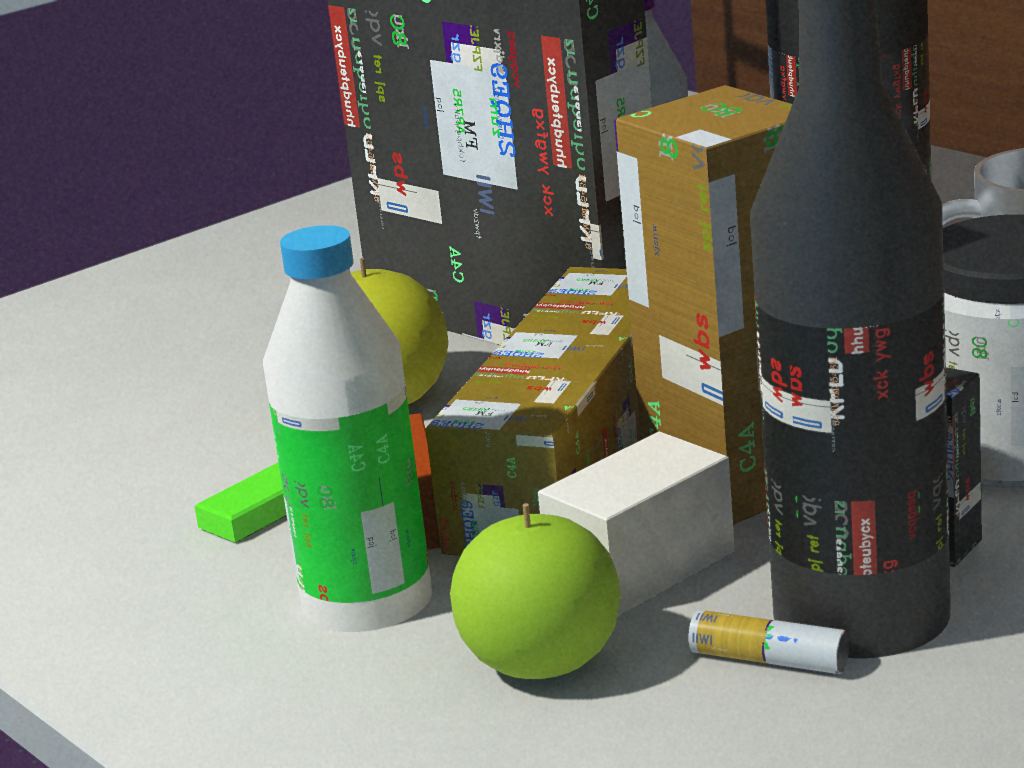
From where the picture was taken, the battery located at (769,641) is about 91 cm away.
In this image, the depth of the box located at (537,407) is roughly 102 cm.
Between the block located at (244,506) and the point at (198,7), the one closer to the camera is the block located at (244,506).
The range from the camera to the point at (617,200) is 118 cm.
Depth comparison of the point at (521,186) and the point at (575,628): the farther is the point at (521,186).
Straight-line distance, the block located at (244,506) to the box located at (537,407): 16 cm.
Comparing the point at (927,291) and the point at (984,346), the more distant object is the point at (984,346).
